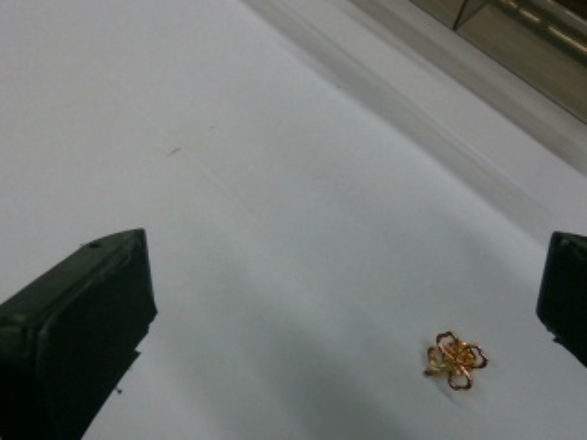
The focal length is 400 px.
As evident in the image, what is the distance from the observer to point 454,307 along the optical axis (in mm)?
143

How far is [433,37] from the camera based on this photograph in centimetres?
19.3

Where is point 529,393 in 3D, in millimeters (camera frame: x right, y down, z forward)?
(81, 59, 132)

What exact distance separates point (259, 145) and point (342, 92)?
4.6 cm

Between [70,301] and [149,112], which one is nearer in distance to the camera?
[70,301]

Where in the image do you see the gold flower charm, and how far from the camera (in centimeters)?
(455, 358), 13.4 centimeters

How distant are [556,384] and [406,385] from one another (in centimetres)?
5.3

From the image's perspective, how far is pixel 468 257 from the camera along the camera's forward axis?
0.150m

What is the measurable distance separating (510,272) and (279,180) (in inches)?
3.81

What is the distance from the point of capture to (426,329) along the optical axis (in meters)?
0.141

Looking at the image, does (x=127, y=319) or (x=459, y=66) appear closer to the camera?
(x=127, y=319)

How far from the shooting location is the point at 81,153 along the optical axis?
17.0cm

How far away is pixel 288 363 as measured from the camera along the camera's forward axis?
0.137m

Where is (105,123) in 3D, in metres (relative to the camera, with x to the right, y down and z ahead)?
(-0.081, -0.042, 0.175)

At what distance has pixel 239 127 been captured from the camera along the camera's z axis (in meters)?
0.174

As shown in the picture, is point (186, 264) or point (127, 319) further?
point (186, 264)

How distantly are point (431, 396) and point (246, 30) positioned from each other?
17.9cm

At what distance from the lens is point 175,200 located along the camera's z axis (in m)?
0.161
